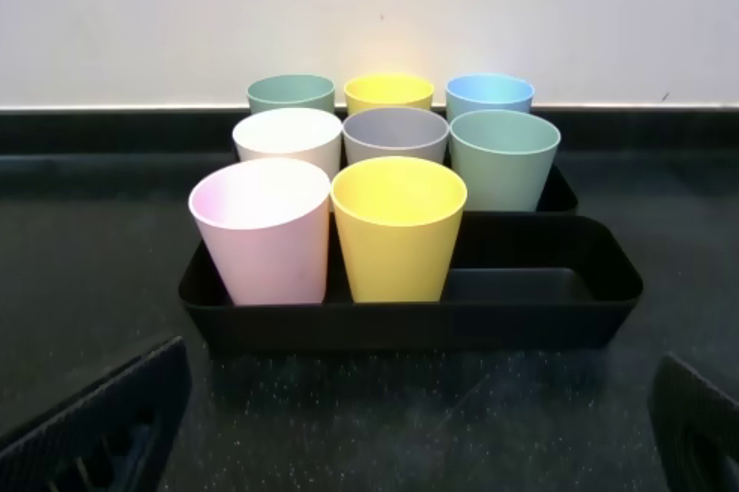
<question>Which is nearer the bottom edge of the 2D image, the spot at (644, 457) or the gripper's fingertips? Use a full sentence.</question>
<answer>The spot at (644, 457) is nearer the bottom of the 2D image than the gripper's fingertips.</answer>
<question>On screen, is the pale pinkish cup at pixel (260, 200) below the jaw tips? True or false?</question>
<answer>False.</answer>
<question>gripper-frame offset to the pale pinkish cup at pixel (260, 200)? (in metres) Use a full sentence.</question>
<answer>In the end effector's own frame, reaching the pale pinkish cup at pixel (260, 200) takes a move of 0.09 metres to the left, 0.04 metres down and 0.19 metres forward.</answer>
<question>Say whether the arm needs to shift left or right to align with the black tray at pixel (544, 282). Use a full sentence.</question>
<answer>In the photo, the black tray at pixel (544, 282) is found to the right of the gripper.</answer>
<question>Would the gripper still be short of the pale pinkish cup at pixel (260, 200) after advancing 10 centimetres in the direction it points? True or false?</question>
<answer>True</answer>
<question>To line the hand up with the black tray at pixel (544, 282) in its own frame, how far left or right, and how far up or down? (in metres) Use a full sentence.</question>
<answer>To line the gripper up with the black tray at pixel (544, 282) in its own frame, it should move 0.09 metres to the right and 0.11 metres down.</answer>
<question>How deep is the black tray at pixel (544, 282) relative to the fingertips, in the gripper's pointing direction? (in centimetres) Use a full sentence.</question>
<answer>Moving straight along its axis, the tool tip reaches the level of the black tray at pixel (544, 282) after 21 centimetres.</answer>
